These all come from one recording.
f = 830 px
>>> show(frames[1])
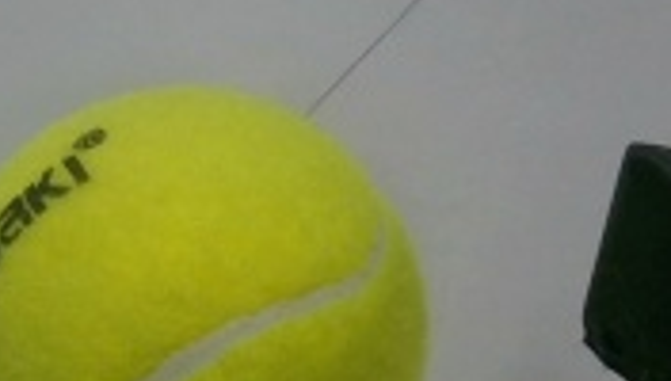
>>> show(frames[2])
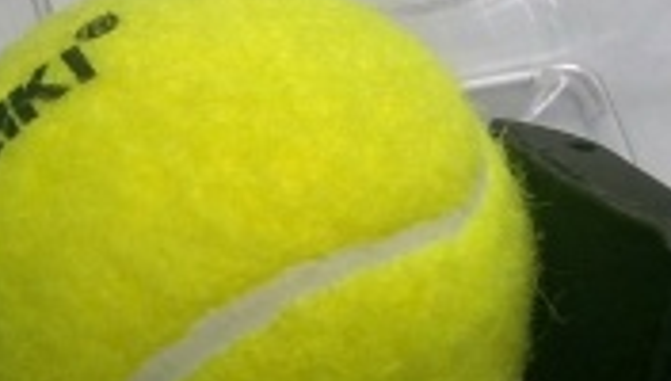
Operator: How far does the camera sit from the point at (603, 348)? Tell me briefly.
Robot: Roughly 9.3 cm.
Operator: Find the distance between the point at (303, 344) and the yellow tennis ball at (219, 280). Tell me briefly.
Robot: It's about 0.9 cm.
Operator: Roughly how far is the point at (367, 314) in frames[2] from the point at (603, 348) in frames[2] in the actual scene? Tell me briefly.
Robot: About 3.0 cm.
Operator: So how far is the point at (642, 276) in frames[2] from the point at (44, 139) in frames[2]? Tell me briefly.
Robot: 5.9 cm
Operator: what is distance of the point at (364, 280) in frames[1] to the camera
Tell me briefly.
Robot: It's about 9.5 cm away.
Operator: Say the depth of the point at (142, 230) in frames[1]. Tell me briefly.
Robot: Maybe 8.5 cm.
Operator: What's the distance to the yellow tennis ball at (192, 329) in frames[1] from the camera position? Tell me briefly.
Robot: Somewhere near 8.4 cm.
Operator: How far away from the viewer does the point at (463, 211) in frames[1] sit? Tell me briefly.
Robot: 16.9 cm or so.
